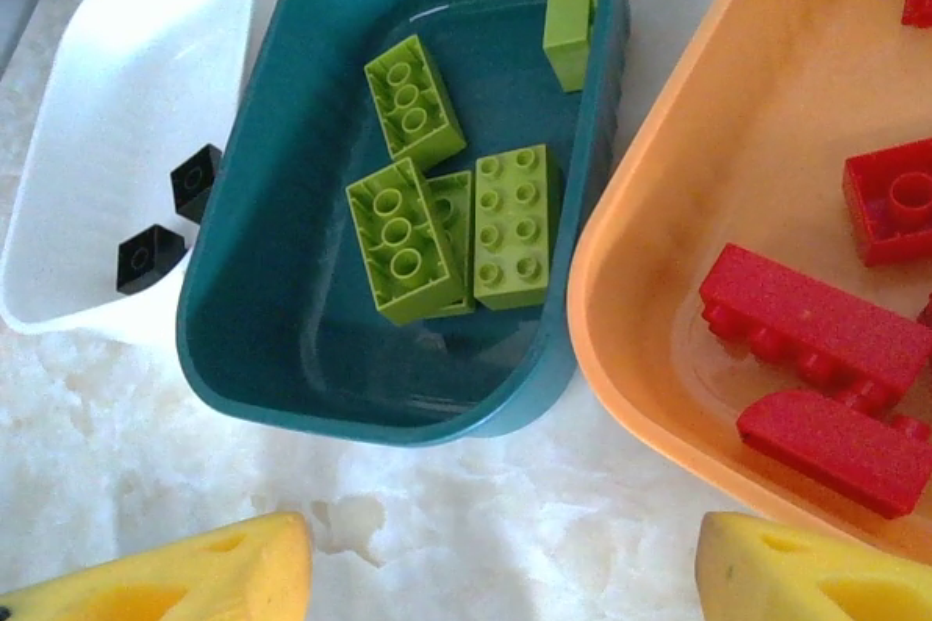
**Question:** what's the side-to-side gap from the fingers to the orange container at (673, 297)
A: left by 2.5 in B: right by 2.5 in
**Answer:** B

**Question:** Please tell me how far I should go up or down in the tool frame to center on the white container at (110, 102).
A: up by 0.9 in B: down by 0.9 in
**Answer:** A

**Question:** How far does the TCP still need to travel forward to reach the level of the white container at (110, 102)?
A: 27.9 in B: 6.7 in C: 56.9 in D: 13.7 in
**Answer:** D

**Question:** Left/right offset of the teal container at (297, 297) with respect to the end effector?
A: right by 3.8 in B: left by 3.8 in
**Answer:** B

**Question:** Identify whether the white container at (110, 102) is left or right of the gripper in the image.
A: left B: right
**Answer:** A

